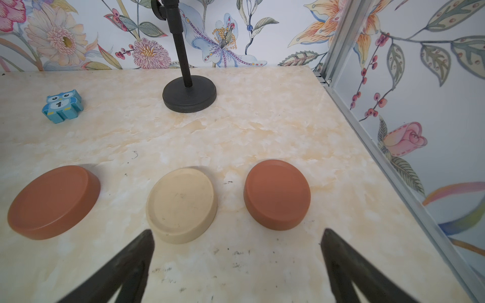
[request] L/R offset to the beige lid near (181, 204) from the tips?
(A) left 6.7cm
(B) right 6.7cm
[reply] (A) left 6.7cm
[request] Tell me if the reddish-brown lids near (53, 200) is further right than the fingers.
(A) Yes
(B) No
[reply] (B) No
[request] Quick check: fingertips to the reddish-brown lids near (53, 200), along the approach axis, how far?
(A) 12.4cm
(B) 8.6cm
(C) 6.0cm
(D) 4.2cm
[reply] (B) 8.6cm
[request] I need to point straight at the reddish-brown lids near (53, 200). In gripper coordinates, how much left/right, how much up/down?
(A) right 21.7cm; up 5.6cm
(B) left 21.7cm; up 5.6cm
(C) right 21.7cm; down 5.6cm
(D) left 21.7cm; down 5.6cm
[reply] (D) left 21.7cm; down 5.6cm
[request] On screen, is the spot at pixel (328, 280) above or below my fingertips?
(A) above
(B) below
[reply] (B) below
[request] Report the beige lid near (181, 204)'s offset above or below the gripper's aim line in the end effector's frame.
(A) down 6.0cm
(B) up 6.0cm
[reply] (A) down 6.0cm
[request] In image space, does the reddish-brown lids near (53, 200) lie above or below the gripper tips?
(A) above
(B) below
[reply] (A) above
